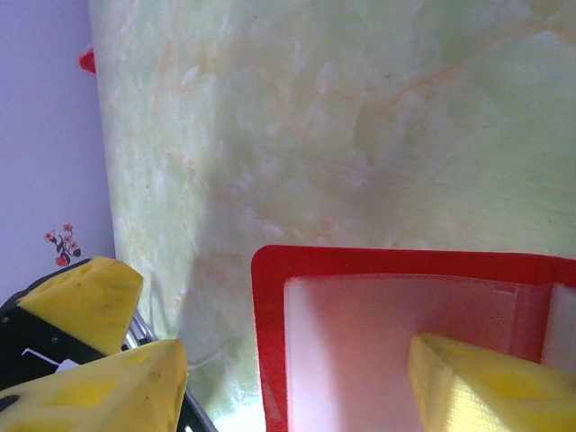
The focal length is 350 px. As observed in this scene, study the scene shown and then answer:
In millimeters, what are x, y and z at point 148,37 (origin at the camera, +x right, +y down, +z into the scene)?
(-115, -145, 280)

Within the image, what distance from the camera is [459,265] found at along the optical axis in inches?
3.44

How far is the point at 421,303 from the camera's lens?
0.092 m

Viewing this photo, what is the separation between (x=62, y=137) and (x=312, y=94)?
1.700 ft

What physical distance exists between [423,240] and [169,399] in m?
0.084

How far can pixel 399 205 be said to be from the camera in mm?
116

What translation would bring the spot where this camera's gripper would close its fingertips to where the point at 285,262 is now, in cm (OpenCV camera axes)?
(-0.3, -2.4, 0.6)

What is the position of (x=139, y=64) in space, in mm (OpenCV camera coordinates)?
(-132, -133, 304)

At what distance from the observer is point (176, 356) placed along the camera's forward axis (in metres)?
0.088

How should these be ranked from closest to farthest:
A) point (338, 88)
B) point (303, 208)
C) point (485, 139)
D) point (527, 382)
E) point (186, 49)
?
point (527, 382), point (485, 139), point (338, 88), point (303, 208), point (186, 49)

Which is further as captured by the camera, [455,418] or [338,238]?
[338,238]

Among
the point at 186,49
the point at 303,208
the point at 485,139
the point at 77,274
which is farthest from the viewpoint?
the point at 186,49

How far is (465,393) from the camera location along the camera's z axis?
65 millimetres

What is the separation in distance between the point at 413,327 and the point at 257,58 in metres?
0.137

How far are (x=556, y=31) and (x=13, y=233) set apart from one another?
64.2 centimetres

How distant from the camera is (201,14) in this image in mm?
205

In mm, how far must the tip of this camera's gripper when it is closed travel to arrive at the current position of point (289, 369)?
23

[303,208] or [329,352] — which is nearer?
[329,352]

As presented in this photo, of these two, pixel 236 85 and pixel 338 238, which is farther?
pixel 236 85

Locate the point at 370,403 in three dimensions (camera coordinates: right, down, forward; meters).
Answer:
(0.025, 0.058, 0.108)

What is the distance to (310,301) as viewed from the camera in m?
0.101

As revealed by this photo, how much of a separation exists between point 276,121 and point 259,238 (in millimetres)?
62

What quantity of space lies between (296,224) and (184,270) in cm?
16.2

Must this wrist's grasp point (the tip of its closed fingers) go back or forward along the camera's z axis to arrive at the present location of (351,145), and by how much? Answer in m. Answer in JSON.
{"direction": "forward", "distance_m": 0.035}

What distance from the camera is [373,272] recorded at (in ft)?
0.308

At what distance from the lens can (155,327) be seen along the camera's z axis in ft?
1.294

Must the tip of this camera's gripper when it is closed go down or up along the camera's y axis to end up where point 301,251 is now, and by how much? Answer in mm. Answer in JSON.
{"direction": "up", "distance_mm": 27}
